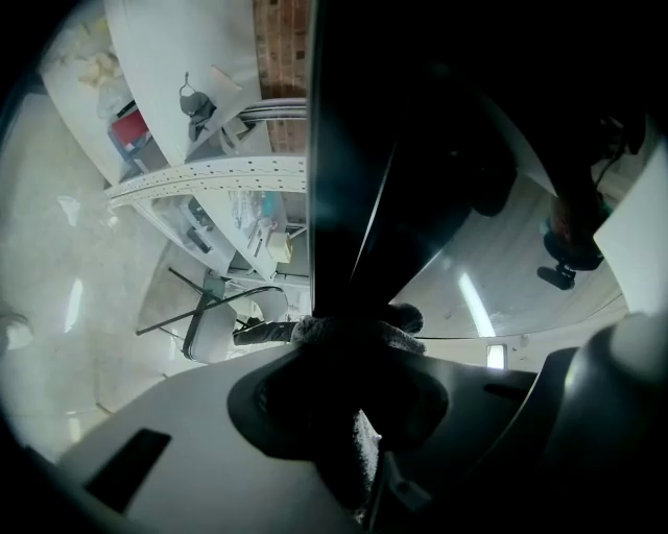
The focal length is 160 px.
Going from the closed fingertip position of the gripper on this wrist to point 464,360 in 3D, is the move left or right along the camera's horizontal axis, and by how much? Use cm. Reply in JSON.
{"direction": "right", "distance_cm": 177.5}

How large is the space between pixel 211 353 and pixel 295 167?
3.513 feet

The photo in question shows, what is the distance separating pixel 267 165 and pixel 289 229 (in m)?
1.283

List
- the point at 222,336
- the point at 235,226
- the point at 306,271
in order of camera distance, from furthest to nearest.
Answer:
the point at 306,271
the point at 222,336
the point at 235,226

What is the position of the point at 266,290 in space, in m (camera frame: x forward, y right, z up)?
(0.850, -0.385, -0.142)

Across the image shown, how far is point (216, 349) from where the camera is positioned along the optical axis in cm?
78.9

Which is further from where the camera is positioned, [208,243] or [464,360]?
[464,360]

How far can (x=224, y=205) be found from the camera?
19.92 inches

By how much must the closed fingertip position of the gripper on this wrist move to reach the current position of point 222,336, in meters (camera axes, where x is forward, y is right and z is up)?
(0.766, -0.754, -0.421)

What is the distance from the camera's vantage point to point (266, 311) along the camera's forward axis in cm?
106.6

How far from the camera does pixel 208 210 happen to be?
0.463 m

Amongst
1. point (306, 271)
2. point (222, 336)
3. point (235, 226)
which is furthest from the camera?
point (306, 271)

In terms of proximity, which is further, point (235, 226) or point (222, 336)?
point (222, 336)

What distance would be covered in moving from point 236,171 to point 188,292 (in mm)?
1095

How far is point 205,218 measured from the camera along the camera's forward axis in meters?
0.680

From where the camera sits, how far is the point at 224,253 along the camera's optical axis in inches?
30.68

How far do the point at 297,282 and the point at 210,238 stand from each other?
0.852 m

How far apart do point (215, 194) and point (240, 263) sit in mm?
1119

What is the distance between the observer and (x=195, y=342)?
1.996ft

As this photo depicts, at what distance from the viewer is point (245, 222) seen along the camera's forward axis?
0.687 metres

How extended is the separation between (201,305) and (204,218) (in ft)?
1.513

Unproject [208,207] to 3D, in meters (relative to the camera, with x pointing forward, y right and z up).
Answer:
(0.451, -0.445, 0.206)

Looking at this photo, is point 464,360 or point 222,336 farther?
point 464,360

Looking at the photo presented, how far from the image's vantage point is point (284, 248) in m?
1.074

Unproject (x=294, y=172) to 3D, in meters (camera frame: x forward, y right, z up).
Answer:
(0.354, -0.099, 0.231)

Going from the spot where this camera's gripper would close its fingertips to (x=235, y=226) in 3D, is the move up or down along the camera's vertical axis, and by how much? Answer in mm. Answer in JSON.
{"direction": "up", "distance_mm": 223}

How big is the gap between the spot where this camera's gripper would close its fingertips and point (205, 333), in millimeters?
986
